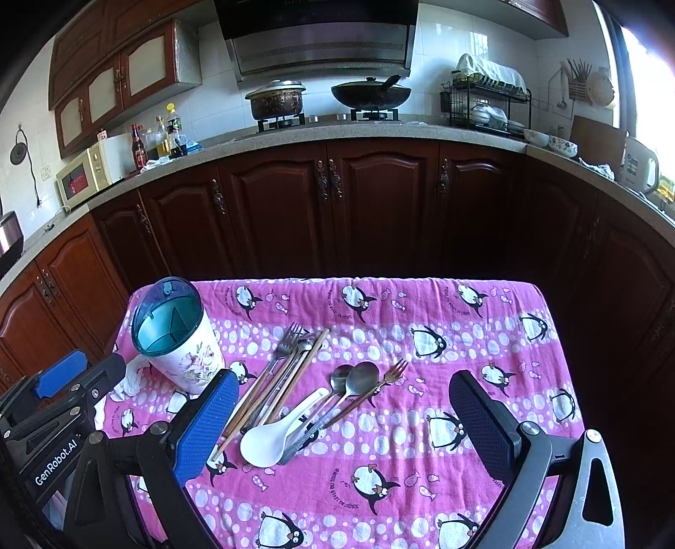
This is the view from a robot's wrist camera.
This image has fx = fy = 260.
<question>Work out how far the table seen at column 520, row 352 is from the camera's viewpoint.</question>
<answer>32.3 centimetres</answer>
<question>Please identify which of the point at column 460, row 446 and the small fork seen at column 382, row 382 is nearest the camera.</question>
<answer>The point at column 460, row 446</answer>
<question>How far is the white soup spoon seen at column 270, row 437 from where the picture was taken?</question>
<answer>28.2 centimetres</answer>
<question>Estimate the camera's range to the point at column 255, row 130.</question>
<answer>110.5 centimetres</answer>
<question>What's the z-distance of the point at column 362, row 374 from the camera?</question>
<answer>33.5 centimetres</answer>
